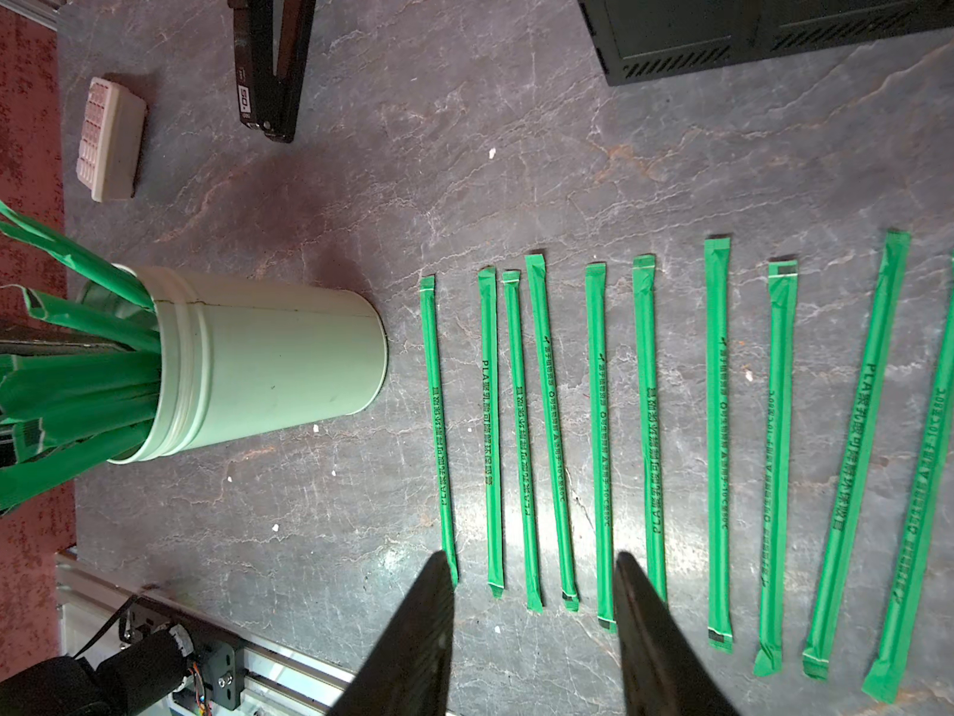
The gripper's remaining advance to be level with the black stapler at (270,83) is 35.4 cm.
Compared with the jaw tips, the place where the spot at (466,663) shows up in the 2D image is lower.
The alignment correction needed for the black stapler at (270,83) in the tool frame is 23.9 cm to the left and 12.7 cm up.
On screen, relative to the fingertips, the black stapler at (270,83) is higher.
